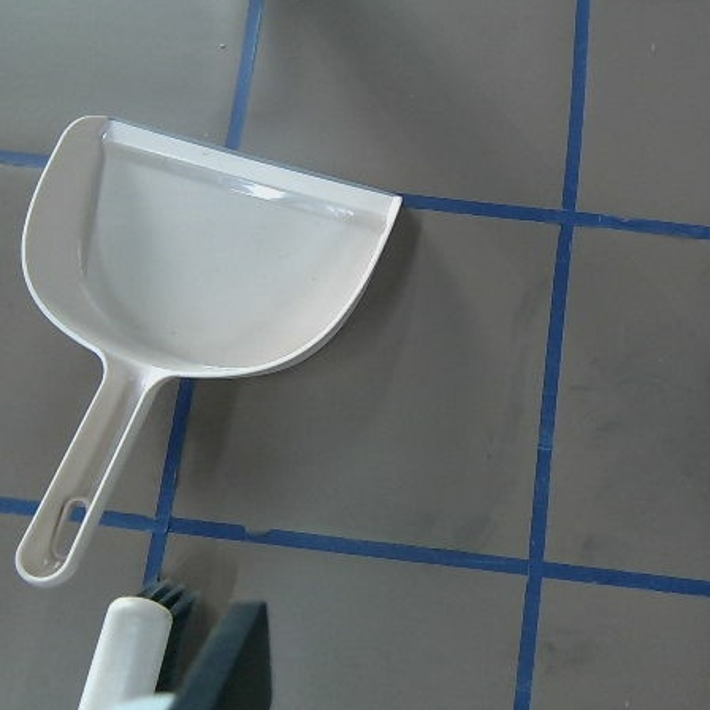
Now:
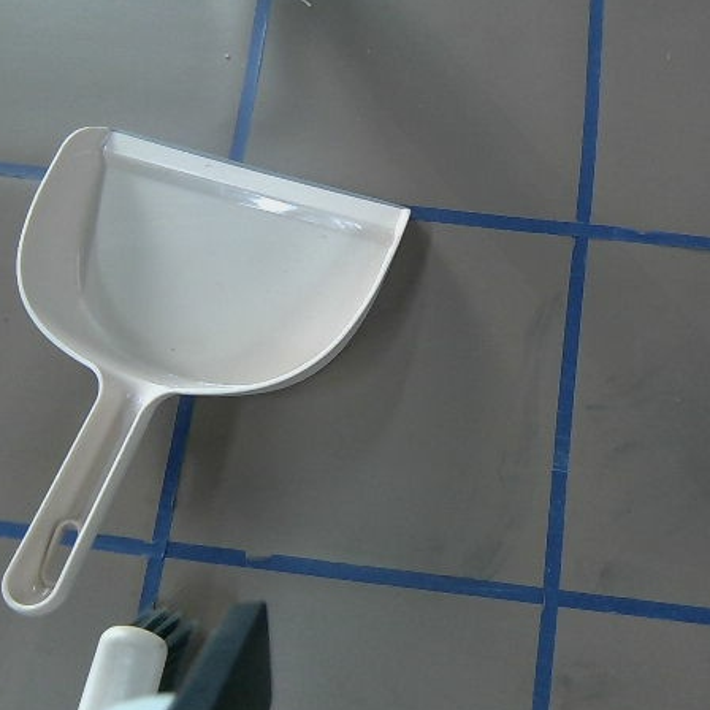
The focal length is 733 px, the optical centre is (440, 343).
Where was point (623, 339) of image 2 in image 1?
[606, 323]
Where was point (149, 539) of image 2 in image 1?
[153, 515]
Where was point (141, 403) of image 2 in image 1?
[144, 385]
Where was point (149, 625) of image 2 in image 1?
[154, 595]
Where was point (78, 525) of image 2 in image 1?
[86, 502]
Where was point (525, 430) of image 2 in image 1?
[512, 410]
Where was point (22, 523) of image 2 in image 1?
[30, 500]
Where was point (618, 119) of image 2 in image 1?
[604, 109]
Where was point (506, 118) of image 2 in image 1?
[494, 107]
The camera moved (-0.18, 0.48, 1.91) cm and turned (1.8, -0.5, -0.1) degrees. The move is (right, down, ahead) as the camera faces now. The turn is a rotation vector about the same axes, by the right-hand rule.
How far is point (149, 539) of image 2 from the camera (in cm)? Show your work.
Same point in image 1: (153, 515)
Lens distortion: small
Corrected for the turn = (153, 515) rotated by (-1.8, 0.5, 0.1) degrees = (158, 538)
Disparity in x = 158 − 149 = 9 px, too small to triangulate
Depth ≈ 45.7 cm
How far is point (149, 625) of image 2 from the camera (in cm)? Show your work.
Same point in image 1: (154, 595)
Lens distortion: small
Corrected for the turn = (154, 595) rotated by (-1.8, 0.5, 0.1) degrees = (158, 620)
Disparity in x = 158 − 149 = 9 px, too small to triangulate
Depth ≈ 43.1 cm
